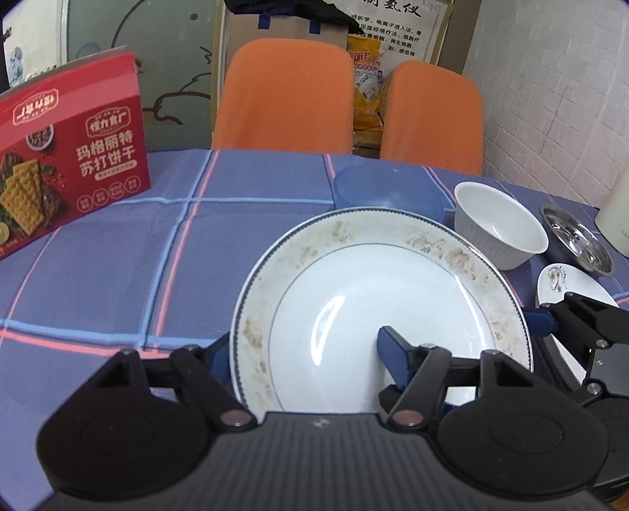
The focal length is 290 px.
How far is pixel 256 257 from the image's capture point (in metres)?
0.226

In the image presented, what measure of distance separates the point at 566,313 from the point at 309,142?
28.02 inches

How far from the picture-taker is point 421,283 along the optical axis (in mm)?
176

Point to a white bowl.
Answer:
(499, 231)

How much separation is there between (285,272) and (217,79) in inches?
45.56

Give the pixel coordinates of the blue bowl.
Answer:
[387, 189]

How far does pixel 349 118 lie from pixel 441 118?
1.023 ft

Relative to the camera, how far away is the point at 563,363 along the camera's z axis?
0.510 ft

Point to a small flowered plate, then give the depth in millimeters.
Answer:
(566, 283), 243 millimeters

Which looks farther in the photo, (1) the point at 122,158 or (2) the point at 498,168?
(2) the point at 498,168

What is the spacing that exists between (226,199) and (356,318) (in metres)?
0.187

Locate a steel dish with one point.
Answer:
[578, 244]

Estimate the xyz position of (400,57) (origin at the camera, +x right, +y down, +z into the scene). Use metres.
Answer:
(0.331, -0.881, 1.015)

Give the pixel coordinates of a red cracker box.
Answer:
[67,165]

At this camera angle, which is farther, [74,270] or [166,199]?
[166,199]

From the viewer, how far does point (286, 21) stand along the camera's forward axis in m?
0.730

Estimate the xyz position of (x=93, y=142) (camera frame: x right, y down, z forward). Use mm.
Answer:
(-219, -113, 195)

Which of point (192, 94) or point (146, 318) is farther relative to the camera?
point (192, 94)

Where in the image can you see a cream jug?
[617,220]

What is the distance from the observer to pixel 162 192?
272 mm

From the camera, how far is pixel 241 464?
45 millimetres

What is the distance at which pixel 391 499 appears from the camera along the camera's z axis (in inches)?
1.46

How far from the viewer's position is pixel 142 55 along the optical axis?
854 millimetres
